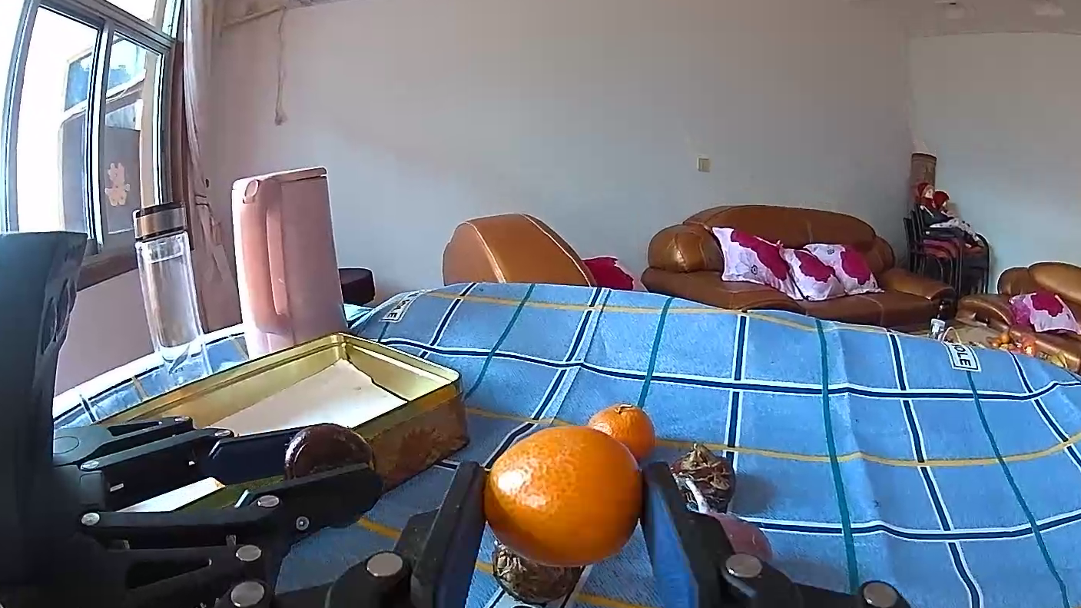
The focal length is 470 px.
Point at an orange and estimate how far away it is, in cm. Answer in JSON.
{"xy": [564, 494], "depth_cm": 10.2}
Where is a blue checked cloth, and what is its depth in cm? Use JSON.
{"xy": [867, 483], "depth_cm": 25.5}
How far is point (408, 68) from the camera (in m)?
2.122
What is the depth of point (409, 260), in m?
2.494
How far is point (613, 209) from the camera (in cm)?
270.4
